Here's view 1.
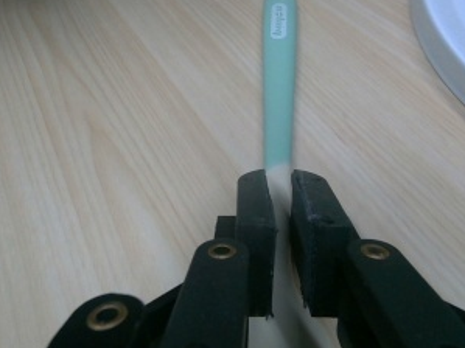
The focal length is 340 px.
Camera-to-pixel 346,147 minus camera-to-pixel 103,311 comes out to 6.5 cm.
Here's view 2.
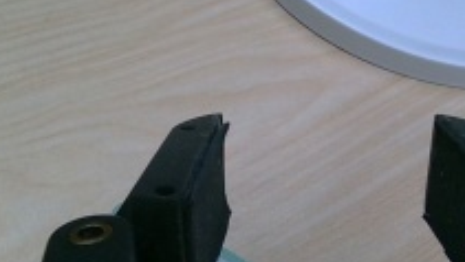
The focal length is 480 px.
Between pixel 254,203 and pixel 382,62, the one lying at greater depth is pixel 382,62.
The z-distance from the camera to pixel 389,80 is 20.0 cm.
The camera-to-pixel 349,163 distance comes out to 17.4 cm.
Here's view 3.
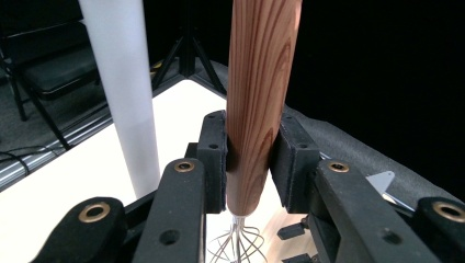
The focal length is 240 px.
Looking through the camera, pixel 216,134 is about 9.3 cm away.
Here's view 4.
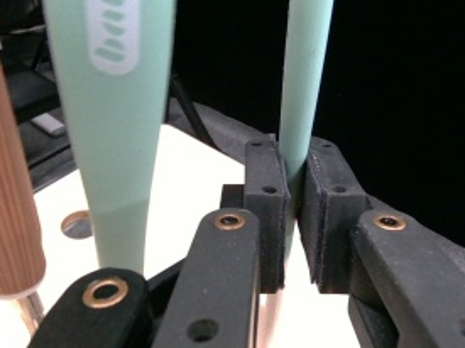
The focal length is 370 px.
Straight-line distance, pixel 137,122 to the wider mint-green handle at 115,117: 0.4 cm.
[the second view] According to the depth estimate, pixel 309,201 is 16.5 cm from the camera.
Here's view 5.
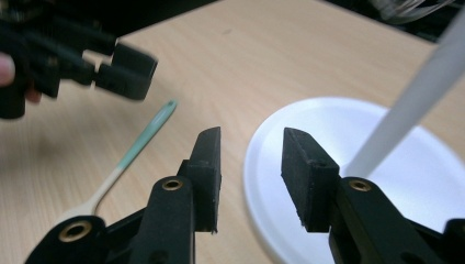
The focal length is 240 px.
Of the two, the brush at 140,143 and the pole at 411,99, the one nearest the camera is the pole.
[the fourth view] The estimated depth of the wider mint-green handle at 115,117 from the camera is 7.2 cm.
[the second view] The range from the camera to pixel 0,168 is 16.9 cm.
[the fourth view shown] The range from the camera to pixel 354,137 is 138.7 cm.
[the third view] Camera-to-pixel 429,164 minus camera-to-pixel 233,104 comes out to 118.5 cm.
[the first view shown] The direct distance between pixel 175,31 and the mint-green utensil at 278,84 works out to 6.6 cm.
